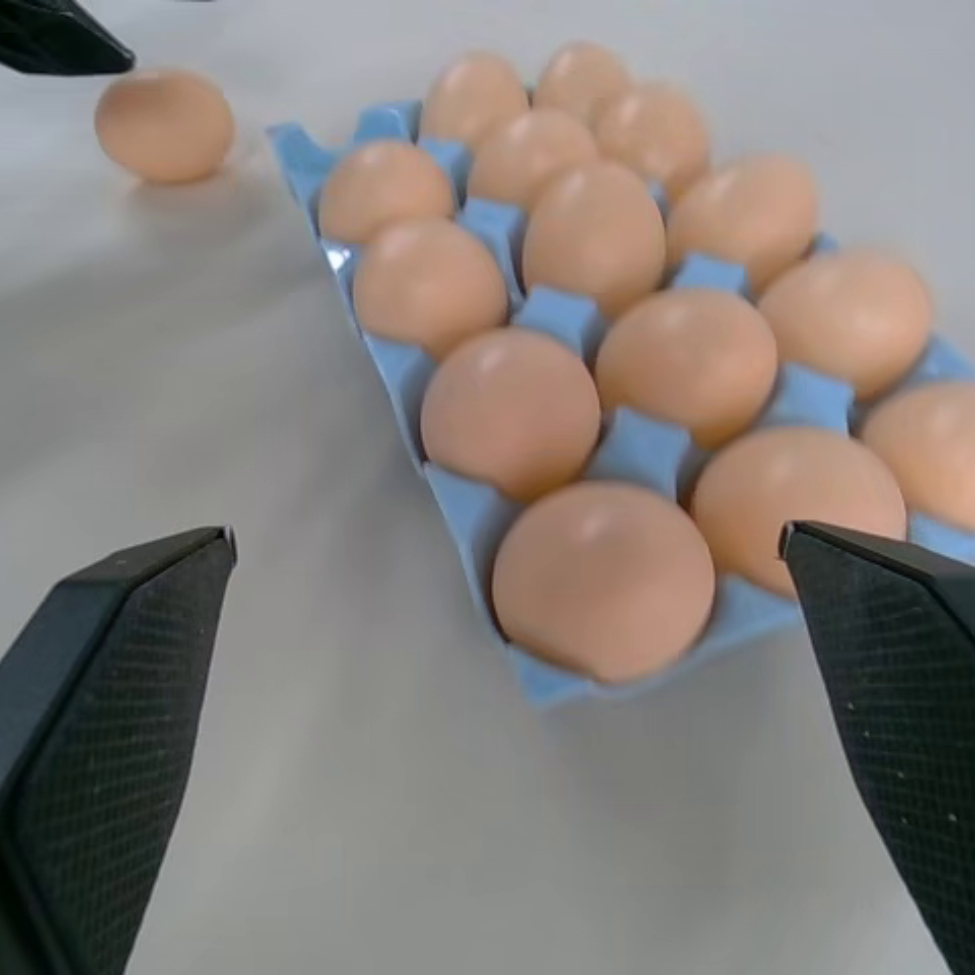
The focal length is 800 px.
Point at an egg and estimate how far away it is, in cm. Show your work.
Location: (602, 569)
Opposite edges: (502, 540), (707, 617)
Apparent size = √((707 − 502)² + (617 − 540)²) = 219 px
Physical size ≈ 4.4 cm
Depth = focal length × physical size / apparent size = 800 × 4.4 / 219 = 16.1 cm
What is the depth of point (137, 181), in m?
0.329
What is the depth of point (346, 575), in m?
0.198
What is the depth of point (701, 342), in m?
0.192
